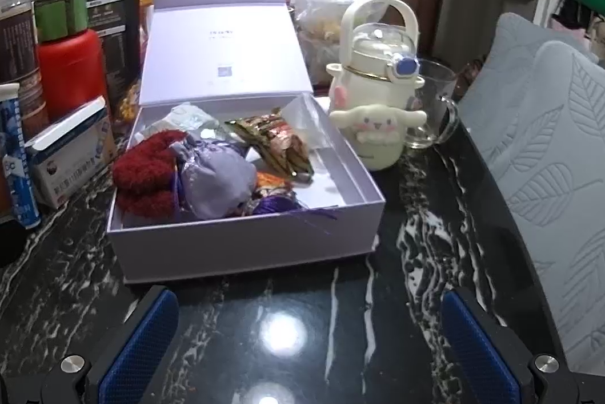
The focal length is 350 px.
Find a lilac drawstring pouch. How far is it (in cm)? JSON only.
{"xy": [217, 178], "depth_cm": 26.7}
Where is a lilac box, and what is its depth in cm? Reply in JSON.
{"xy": [223, 50], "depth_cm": 45.2}
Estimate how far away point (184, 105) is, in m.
0.386
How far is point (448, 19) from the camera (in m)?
3.274
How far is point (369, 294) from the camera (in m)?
0.276
